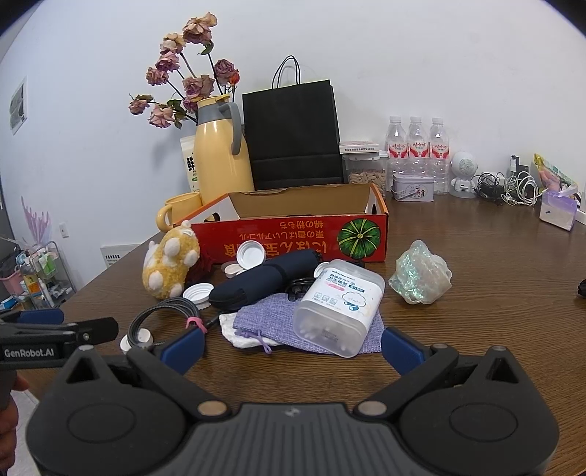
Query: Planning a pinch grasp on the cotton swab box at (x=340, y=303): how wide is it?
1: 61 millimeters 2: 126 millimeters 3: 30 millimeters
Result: 1
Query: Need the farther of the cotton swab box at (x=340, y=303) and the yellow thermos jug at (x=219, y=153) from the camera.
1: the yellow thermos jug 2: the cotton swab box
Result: 1
